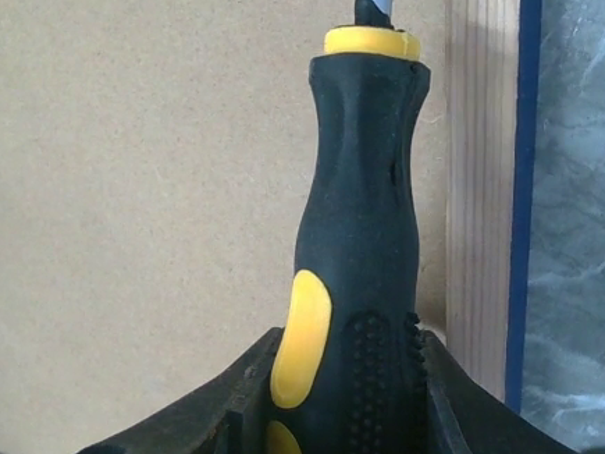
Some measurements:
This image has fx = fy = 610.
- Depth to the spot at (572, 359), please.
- 0.144 metres.
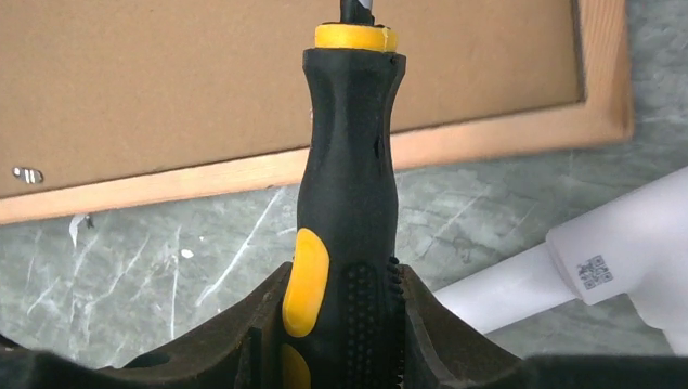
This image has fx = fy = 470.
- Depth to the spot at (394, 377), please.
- 0.108 metres.
